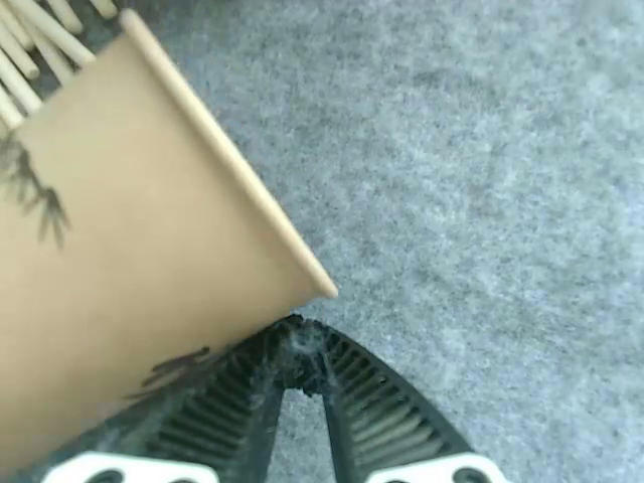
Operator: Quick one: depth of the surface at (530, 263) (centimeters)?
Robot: 13.9cm
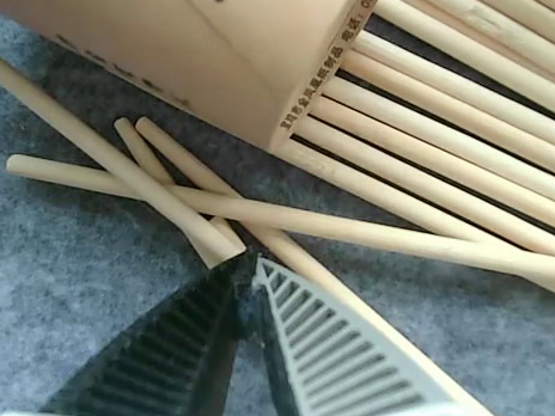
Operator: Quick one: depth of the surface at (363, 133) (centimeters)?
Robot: 13.5cm
